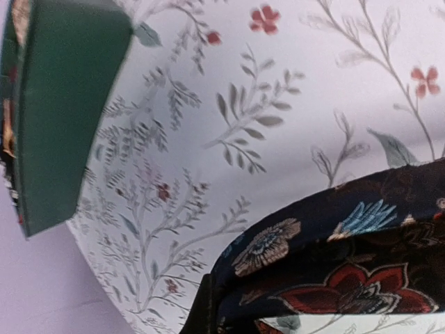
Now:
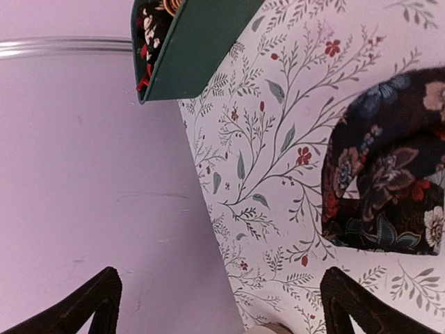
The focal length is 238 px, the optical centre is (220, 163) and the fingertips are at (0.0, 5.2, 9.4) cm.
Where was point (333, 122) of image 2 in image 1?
[184, 263]
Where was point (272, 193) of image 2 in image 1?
[161, 309]
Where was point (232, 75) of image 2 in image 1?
[93, 202]
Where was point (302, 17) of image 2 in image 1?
[132, 153]
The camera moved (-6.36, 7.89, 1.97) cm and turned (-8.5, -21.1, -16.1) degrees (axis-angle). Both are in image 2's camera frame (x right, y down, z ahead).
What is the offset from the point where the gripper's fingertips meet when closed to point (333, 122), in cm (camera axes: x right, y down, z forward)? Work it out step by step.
In image 1: (184, 263)
Lens distortion: too large to triangulate
Depth ≈ 16.0 cm
Right of the camera ≈ 8.3 cm
Down from the camera ≈ -3.0 cm
Offset = (right, down, depth) - fingertips = (8.3, -3.0, 16.0) - (0.0, 5.2, 9.4) = (8.3, -8.2, 6.6) cm
If I closed now, would that point be between the fingertips? no
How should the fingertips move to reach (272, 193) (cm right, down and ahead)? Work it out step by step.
In image 1: (161, 309)
Lens distortion: too large to triangulate
Depth ≈ 22.5 cm
Right of the camera = (x - centre x) × depth / focal length = (272 - 220) × 22.5 / 238 = 4.9 cm
Down from the camera = (y - centre y) × depth / focal length = (193 - 163) × 22.5 / 238 = 2.8 cm
Offset = (right, down, depth) - fingertips = (4.9, 2.8, 22.5) - (0.0, 5.2, 9.4) = (4.9, -2.4, 13.1) cm
If I closed now, would that point be between the fingertips? no
